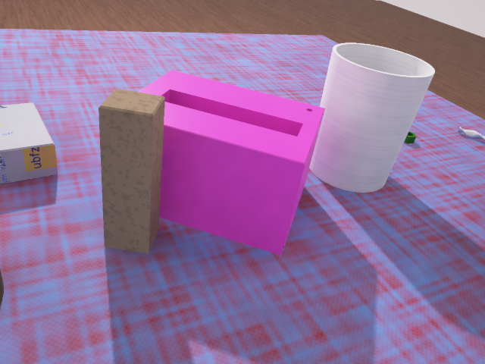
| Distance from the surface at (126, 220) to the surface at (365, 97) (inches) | 6 |
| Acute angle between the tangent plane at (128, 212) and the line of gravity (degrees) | 0 |
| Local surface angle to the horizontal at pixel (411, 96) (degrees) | 88 |
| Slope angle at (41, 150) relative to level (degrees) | 89 |
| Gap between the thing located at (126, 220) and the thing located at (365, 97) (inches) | 5 |
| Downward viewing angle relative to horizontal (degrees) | 33 |
